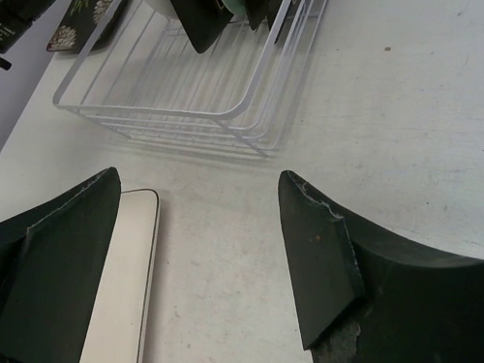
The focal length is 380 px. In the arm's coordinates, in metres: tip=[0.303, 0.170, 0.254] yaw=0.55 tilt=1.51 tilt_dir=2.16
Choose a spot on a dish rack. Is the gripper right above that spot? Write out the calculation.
Dish rack: at (226, 98)
Spot straight below the gripper: (355, 297)
Offset right in the picture ≈ -0.113 m
Offset up in the picture ≈ 0.258 m
Picture right, in the arm's axes = (cos(yaw), sin(yaw)) = (cos(0.55), sin(0.55)) = (0.853, 0.523)
Picture up, in the arm's axes = (-sin(yaw), cos(yaw)) = (-0.523, 0.853)
Move = offset right × picture right + offset up × picture up = -0.113 × (0.853, 0.523) + 0.258 × (-0.523, 0.853) = (-0.231, 0.161) m
Goal = tip + move = (0.303, 0.170) + (-0.231, 0.161) = (0.072, 0.331) m
Length of the move = √((-0.231)² + 0.161²) = 0.282 m
Lined up (within 0.02 m)? 0.282 ≥ 0.02, so no
